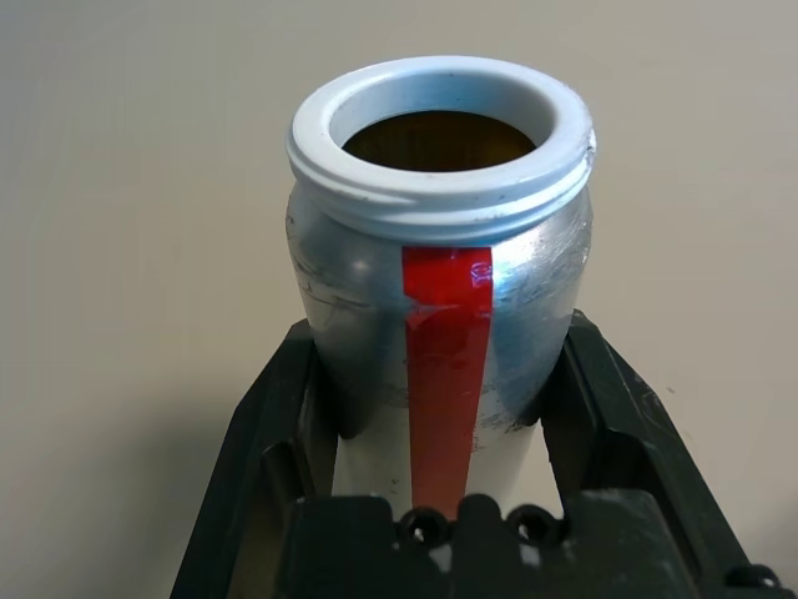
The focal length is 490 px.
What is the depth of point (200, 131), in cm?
33.4
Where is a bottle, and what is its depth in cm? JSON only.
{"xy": [439, 298], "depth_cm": 7.2}
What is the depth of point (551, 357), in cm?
9.2
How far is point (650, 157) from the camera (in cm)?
31.1
